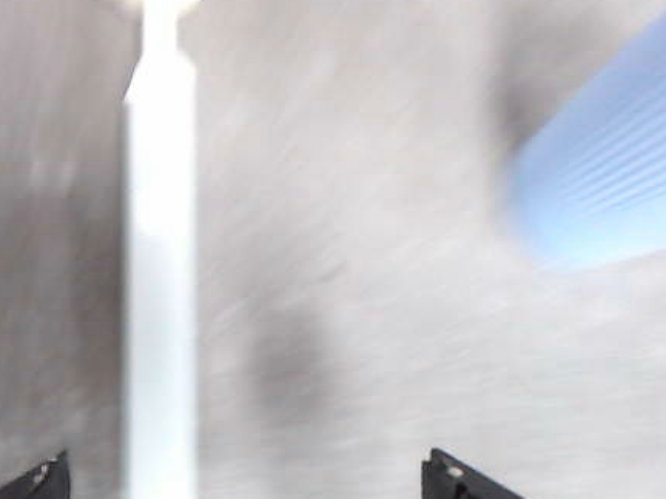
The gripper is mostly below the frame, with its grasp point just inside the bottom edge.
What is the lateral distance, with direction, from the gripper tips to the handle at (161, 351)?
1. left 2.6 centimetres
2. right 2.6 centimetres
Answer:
1
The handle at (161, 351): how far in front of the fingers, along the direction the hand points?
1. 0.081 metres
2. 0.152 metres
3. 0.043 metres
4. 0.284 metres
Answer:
1
